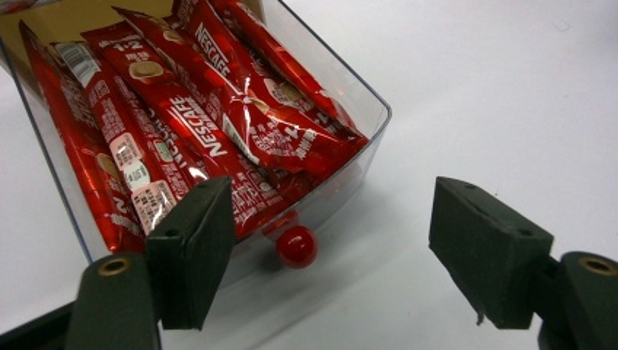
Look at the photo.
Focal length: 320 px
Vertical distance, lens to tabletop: 154 millimeters
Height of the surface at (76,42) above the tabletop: 72 millimeters
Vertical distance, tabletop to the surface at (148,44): 67 millimeters
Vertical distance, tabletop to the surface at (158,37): 72 millimeters
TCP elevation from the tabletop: 57 millimeters
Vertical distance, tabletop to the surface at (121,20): 73 millimeters
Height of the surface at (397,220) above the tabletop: 0 millimeters
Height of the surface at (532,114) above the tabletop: 0 millimeters
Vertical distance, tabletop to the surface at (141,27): 73 millimeters
